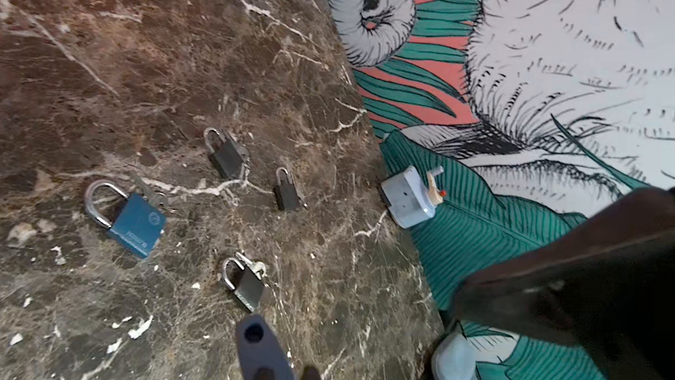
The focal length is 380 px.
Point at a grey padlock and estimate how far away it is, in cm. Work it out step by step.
Position in the image: (241, 279)
Opposite edges: (223, 261), (260, 300)
Span in the image = √((260 − 223)² + (300 − 261)²) = 54 px
Real span ≈ 5.0 cm
Distance = focal length × real span ÷ span in the image = 380 × 5.0 ÷ 54 = 35.2 cm
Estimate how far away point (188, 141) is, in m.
0.372
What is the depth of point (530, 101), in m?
0.644
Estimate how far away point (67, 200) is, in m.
0.270
